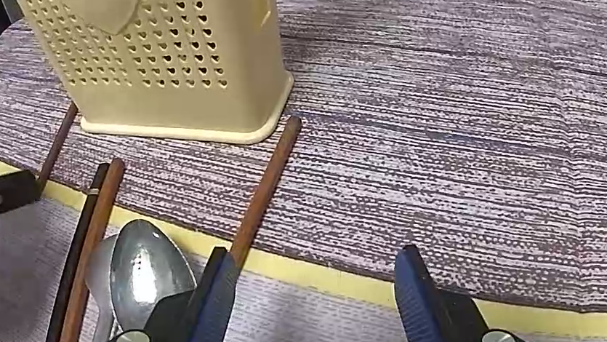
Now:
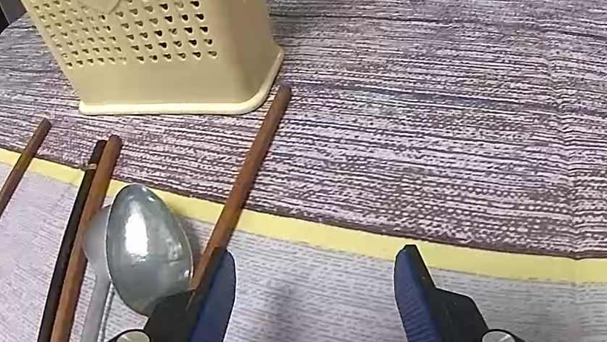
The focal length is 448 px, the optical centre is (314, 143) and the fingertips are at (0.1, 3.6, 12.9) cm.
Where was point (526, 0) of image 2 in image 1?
[540, 33]
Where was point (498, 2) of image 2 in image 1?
[512, 34]
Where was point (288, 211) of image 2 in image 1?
[297, 253]
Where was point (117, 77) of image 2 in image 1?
[121, 98]
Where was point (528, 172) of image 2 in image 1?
[538, 221]
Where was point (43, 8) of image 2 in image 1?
[46, 23]
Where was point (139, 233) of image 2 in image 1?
[145, 271]
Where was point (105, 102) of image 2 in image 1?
[107, 121]
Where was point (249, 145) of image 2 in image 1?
[258, 179]
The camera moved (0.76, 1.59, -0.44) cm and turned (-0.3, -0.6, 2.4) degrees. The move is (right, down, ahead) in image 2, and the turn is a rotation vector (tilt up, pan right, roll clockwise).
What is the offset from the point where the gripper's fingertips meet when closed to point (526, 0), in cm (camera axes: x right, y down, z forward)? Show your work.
Match in image 1: (540, 33)
Lens distortion: too large to triangulate
Estimated depth ≈ 27.5 cm
Right of the camera ≈ 14.7 cm
Down from the camera ≈ -9.9 cm
Offset = (right, down, depth) - fingertips = (14.7, -9.9, 27.5) - (0.1, 3.6, 12.9) = (14.6, -13.5, 14.6) cm
Would closing now pinch that exact spot? no
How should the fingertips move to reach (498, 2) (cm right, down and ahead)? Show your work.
Match in image 1: (512, 34)
Lens distortion: too large to triangulate
Estimated depth ≈ 27.9 cm
Right of the camera ≈ 12.6 cm
Down from the camera ≈ -9.7 cm
Offset = (right, down, depth) - fingertips = (12.6, -9.7, 27.9) - (0.1, 3.6, 12.9) = (12.5, -13.3, 15.0) cm
Would closing now pinch that exact spot? no
